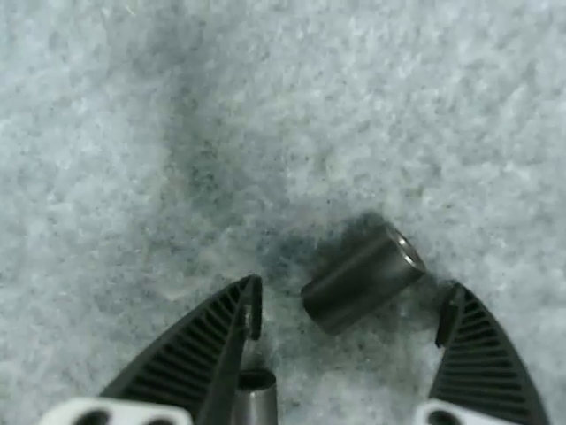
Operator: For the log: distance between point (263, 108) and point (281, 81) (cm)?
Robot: 1.0 cm.
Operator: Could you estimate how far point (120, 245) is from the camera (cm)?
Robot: 15.4 cm.
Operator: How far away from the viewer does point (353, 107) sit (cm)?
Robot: 12.2 cm.
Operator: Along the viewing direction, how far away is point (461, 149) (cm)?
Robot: 11.2 cm.
